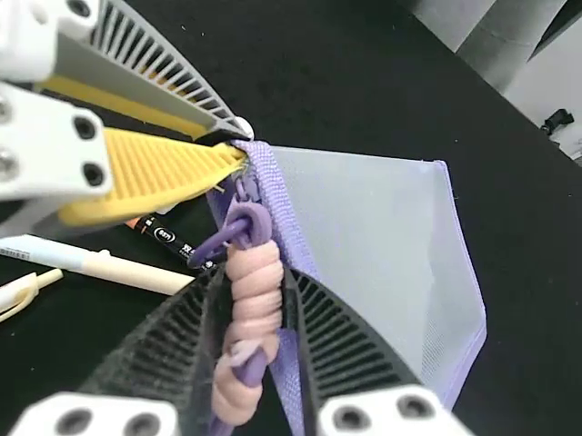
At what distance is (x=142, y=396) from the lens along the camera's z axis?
8.0 centimetres

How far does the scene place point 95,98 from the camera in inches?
4.88

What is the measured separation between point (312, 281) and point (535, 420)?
23.6cm

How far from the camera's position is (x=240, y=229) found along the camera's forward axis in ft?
0.379

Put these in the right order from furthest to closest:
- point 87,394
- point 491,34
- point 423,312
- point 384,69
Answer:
point 491,34 → point 384,69 → point 423,312 → point 87,394

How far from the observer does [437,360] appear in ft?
0.869

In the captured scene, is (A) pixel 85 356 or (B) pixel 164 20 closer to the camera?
(A) pixel 85 356

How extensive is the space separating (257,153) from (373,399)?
0.096m

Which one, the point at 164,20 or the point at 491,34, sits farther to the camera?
the point at 491,34

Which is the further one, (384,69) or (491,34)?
(491,34)

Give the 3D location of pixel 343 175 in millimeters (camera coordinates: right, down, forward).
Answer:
(41, -28, 297)

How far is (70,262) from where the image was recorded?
0.210 meters

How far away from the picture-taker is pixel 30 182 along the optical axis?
80 mm

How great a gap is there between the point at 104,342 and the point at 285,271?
13.0cm

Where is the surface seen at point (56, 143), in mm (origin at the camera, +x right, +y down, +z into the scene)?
(-49, -15, 89)

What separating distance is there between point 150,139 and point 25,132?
1.53 inches

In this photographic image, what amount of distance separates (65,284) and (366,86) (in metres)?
0.270

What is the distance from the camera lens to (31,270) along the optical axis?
0.208m

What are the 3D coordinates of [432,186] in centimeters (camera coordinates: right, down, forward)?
(11.4, -2.1, 32.4)

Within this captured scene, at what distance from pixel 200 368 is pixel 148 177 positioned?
0.172ft

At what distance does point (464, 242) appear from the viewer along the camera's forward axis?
12.19 inches

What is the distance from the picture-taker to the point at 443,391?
255mm

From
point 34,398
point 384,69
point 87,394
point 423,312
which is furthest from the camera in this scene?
point 384,69
